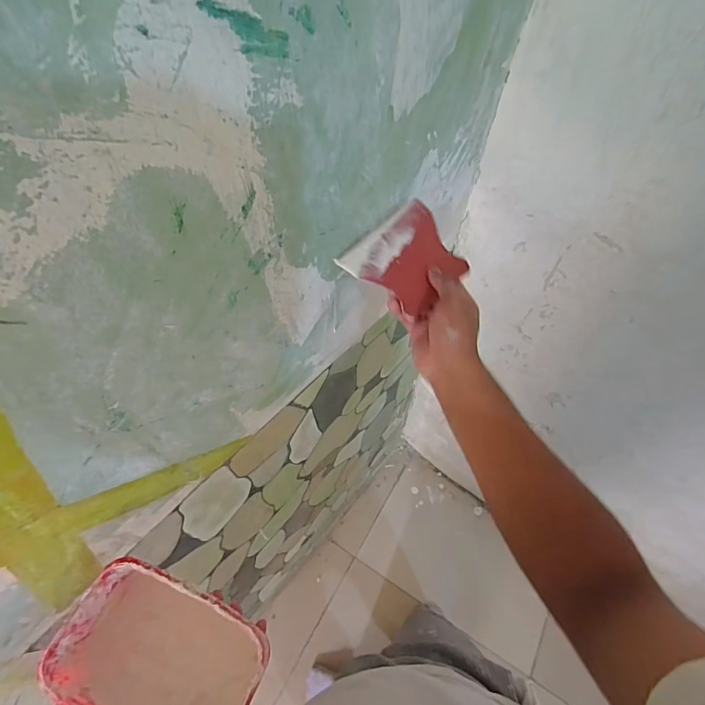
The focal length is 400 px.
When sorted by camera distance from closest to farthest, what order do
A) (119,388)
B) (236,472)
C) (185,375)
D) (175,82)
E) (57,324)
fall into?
(175,82), (57,324), (119,388), (185,375), (236,472)

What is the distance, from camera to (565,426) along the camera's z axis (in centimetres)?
89.5

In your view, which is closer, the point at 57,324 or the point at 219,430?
the point at 57,324

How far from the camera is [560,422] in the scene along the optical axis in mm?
899

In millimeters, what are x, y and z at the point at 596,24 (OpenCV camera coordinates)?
(272, -365, 450)

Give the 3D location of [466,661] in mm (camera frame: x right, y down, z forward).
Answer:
(154, 418, 548)

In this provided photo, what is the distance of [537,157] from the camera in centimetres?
58.6

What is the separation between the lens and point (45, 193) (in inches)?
8.26

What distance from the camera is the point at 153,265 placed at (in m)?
0.285

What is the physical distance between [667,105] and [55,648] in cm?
77.8

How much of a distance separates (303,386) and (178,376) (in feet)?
0.840

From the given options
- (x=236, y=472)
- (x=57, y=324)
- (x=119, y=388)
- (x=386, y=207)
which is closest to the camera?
(x=57, y=324)

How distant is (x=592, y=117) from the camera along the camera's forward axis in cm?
51.0

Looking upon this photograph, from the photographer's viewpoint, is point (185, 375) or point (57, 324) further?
point (185, 375)

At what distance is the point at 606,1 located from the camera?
433 mm

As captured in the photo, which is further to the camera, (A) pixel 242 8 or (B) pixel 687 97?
(B) pixel 687 97

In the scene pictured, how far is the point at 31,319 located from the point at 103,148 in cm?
10.8

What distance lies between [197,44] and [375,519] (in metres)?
1.444

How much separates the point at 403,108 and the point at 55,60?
1.012 ft

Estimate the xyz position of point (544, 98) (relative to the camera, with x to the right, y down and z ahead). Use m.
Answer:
(0.252, -0.332, 0.529)

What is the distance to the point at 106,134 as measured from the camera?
216 millimetres

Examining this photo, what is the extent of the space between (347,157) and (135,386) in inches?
10.95

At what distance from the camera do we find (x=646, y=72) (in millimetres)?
446
